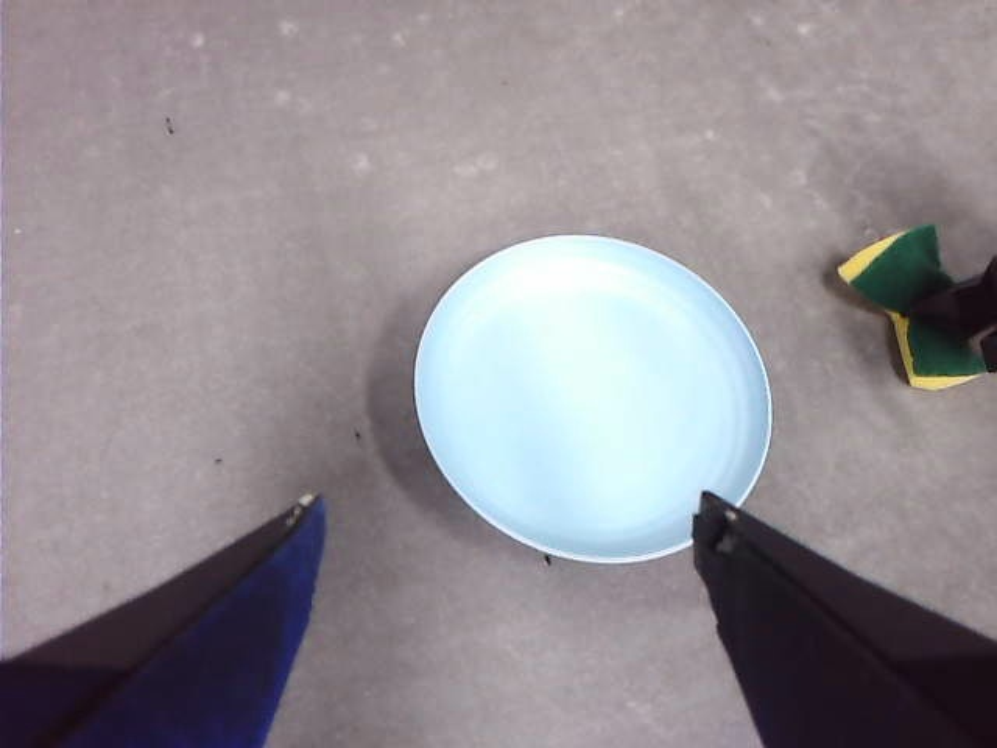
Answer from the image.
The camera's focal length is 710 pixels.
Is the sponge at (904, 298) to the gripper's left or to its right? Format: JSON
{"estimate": "right"}
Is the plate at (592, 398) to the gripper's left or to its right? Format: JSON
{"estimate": "right"}
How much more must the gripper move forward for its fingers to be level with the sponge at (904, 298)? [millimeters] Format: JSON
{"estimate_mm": 325}
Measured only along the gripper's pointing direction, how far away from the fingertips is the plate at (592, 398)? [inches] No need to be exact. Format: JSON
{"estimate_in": 11}
